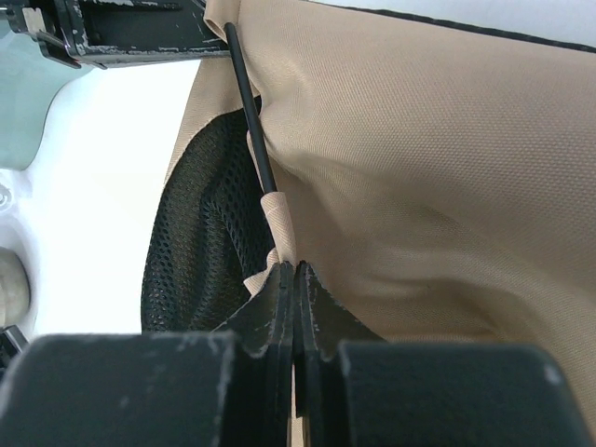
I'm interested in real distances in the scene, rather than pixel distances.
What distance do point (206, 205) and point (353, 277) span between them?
8.4cm

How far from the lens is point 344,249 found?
0.18m

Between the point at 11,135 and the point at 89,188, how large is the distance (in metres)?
0.10

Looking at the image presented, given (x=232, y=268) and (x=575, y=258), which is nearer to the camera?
(x=575, y=258)

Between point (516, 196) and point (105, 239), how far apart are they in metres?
0.32

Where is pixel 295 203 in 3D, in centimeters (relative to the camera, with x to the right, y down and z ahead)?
(-0.2, -1.2, 17.7)

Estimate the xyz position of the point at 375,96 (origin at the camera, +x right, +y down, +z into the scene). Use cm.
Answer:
(3.0, -5.2, 14.1)

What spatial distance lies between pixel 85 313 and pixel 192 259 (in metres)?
0.24

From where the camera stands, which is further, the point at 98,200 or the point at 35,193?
the point at 35,193

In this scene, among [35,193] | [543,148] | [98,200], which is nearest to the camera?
[543,148]

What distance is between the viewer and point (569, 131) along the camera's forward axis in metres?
0.11

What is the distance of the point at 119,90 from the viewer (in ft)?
0.93

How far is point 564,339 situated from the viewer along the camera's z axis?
0.462ft

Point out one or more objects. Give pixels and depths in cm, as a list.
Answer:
- thin pole [250, 112]: 17.3 cm
- tan sleeve strip [279, 228]: 14.6 cm

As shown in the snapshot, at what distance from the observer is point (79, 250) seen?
1.156ft

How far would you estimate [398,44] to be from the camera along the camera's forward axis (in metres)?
0.14

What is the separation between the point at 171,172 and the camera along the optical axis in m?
0.20

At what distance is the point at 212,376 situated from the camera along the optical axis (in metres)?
0.03
